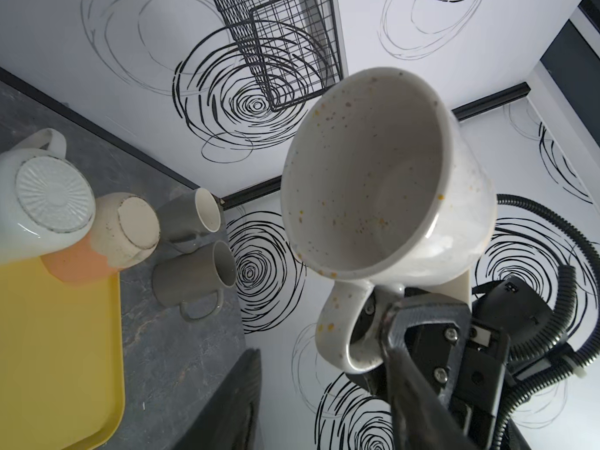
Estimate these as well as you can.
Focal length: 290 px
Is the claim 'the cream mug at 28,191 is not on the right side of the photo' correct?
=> Yes.
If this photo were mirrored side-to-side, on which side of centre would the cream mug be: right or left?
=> Right.
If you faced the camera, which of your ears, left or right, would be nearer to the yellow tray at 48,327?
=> Right.
